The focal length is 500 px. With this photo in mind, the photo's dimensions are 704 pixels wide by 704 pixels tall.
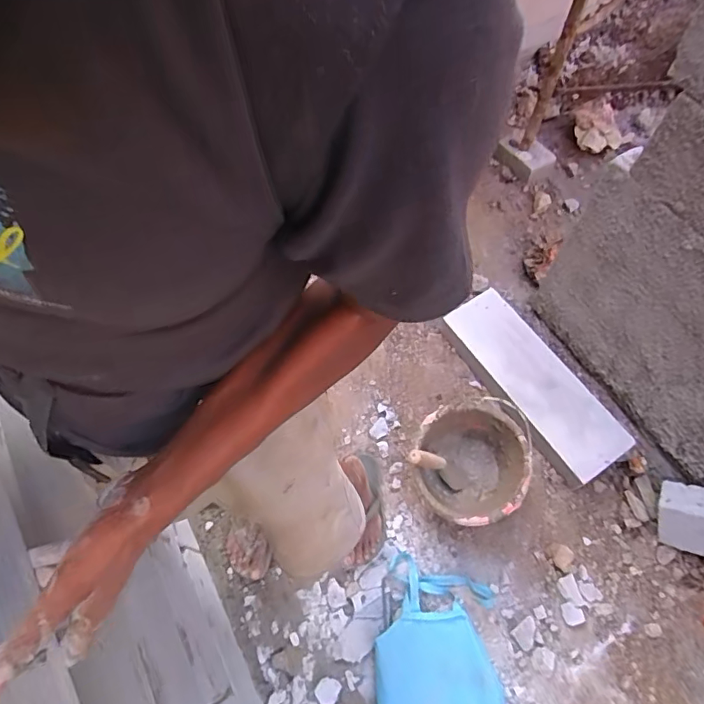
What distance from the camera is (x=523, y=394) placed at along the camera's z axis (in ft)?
4.401

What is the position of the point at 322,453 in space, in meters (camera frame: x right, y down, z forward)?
(-0.035, 0.120, 0.600)

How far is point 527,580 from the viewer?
1187 mm

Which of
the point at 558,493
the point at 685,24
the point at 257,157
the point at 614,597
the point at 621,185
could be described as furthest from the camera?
the point at 685,24

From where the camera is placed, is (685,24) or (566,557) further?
(685,24)

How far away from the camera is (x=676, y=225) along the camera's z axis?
965mm

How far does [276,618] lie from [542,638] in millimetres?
610

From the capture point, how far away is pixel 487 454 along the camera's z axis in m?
1.234

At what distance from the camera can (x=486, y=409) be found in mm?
1215

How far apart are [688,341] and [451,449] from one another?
59.3 cm

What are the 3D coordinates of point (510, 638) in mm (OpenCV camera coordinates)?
(359, 643, 1139)

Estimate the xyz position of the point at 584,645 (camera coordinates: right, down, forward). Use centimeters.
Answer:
(52.1, 65.5, 112.6)

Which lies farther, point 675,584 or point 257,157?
point 675,584

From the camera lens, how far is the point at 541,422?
4.257 ft

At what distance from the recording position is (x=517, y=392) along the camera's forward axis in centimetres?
134.8

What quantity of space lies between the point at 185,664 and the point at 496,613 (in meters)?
0.709

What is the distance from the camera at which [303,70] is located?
13.8cm

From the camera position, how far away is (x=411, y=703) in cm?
105.8

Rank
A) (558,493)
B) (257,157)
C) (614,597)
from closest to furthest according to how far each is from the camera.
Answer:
(257,157)
(614,597)
(558,493)

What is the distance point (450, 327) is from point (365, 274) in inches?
48.49

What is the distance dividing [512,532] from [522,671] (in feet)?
0.935

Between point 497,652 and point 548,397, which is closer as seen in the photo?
point 497,652

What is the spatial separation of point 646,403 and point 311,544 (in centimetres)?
98.5
